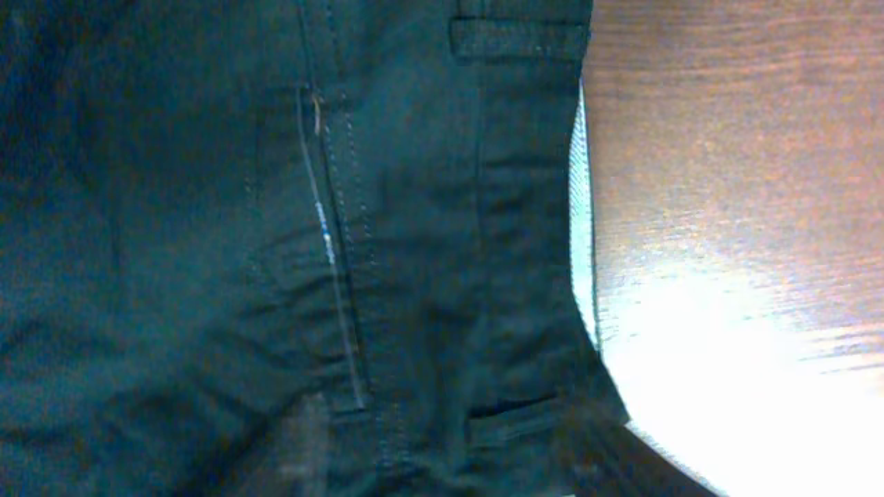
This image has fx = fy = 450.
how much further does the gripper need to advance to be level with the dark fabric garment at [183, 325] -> 10 cm more.
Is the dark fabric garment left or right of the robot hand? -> From what I can see, left.
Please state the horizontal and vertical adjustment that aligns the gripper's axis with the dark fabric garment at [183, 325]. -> It's 12 cm to the left and 5 cm down in the gripper's frame.
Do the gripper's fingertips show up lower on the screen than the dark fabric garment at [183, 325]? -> Yes.
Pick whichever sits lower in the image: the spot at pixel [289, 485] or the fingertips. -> In the image, the spot at pixel [289, 485] appears lower than the fingertips.
